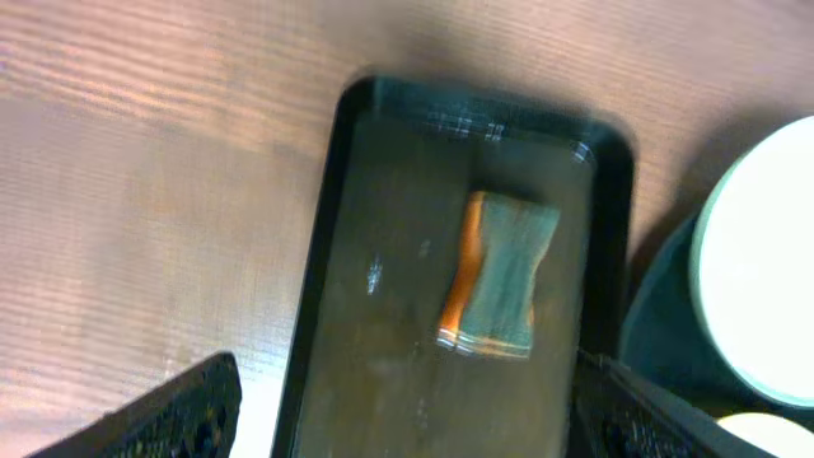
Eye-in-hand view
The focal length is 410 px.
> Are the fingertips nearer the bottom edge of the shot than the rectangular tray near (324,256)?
Yes.
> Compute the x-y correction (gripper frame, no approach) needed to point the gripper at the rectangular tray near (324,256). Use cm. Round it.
Shift 5 cm to the left and 6 cm down.
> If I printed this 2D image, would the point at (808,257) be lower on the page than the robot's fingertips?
No.
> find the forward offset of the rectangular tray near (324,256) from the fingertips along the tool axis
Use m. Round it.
0.16 m or so.
